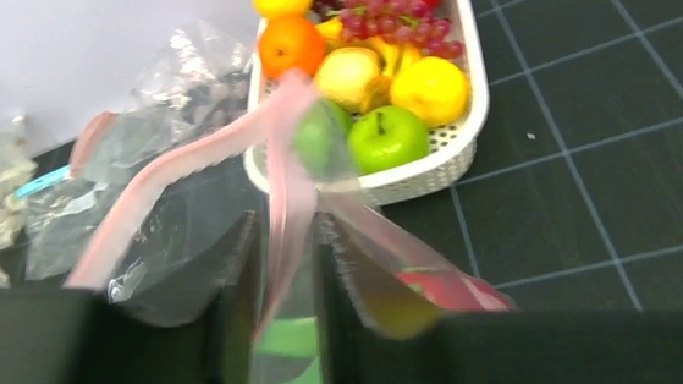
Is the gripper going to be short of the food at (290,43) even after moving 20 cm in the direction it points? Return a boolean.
True

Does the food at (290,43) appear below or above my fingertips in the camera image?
Above

